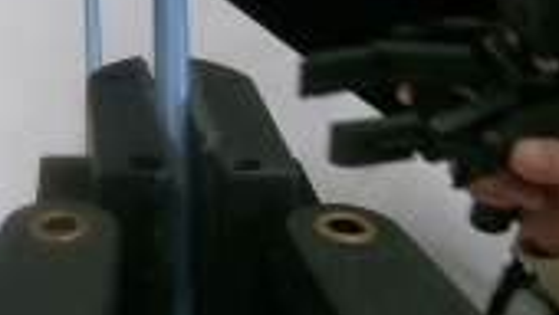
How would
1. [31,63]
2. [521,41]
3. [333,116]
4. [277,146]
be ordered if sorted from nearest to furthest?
[277,146] → [521,41] → [31,63] → [333,116]

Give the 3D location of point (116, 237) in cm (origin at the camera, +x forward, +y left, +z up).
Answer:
(7.5, 1.7, -0.9)

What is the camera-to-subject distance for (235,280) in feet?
0.295

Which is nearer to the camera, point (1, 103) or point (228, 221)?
point (228, 221)

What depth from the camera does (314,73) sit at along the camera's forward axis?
39.7 cm

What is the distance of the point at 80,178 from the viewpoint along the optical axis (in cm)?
9.7

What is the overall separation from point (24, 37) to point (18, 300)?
0.408 meters

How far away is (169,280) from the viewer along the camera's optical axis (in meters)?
0.090

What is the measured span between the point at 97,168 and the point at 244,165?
0.019 meters

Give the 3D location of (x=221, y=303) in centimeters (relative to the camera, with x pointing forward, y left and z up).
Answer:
(9.1, 0.7, -1.9)

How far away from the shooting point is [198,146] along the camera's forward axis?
98 millimetres

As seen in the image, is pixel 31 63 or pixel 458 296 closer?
pixel 458 296

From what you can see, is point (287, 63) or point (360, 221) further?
point (287, 63)

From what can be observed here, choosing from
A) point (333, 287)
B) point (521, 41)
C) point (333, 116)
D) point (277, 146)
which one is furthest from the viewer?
point (333, 116)

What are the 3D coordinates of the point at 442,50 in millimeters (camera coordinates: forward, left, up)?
(393, -79, 54)

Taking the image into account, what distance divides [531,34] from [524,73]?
18 mm

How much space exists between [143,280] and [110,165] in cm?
1.5

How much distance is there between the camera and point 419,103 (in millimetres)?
410

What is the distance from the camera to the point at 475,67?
1.259 ft

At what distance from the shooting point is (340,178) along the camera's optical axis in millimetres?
501

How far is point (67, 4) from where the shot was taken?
0.483 meters

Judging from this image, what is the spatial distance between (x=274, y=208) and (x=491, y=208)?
0.350 m
